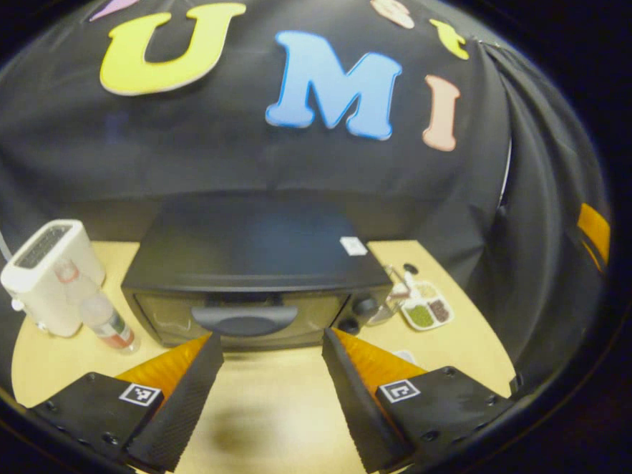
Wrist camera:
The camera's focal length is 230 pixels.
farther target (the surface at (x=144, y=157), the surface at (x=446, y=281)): surface at (x=446, y=281)
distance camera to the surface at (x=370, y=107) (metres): 0.472
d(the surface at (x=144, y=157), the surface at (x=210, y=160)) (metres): 0.171
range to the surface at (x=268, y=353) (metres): 0.311
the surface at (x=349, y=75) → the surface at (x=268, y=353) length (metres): 0.649
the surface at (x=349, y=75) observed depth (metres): 0.398
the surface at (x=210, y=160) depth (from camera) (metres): 0.465
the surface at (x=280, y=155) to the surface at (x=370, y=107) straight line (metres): 0.272
